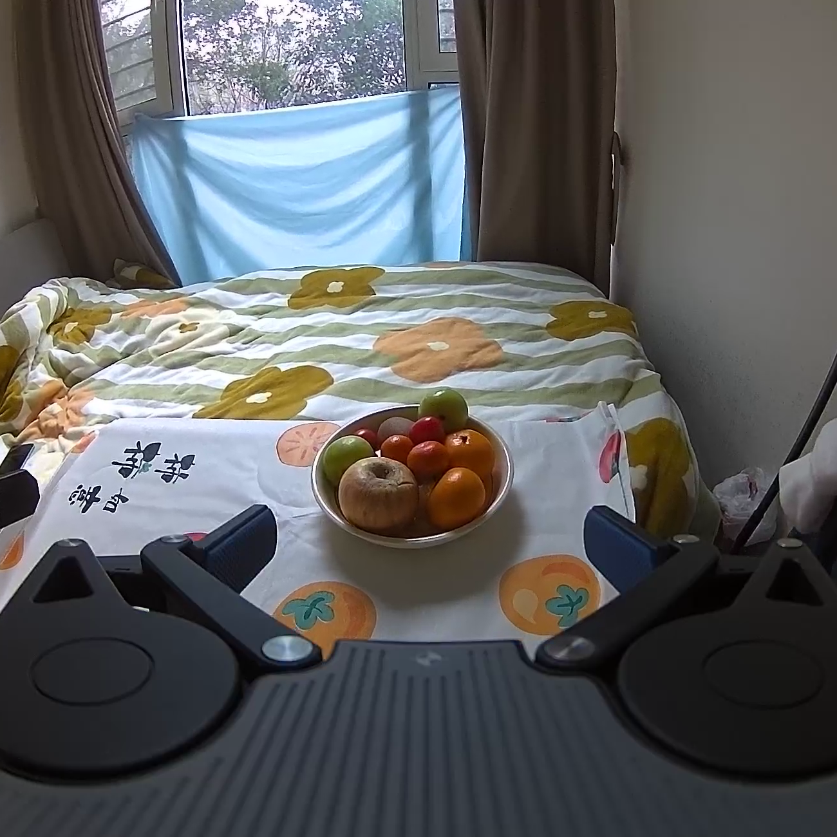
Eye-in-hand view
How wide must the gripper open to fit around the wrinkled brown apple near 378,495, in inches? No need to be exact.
3
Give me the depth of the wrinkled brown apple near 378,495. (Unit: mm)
399
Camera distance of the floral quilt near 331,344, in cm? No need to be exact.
112
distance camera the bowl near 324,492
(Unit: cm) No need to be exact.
45
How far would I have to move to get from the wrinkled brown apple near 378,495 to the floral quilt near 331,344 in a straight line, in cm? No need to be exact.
77
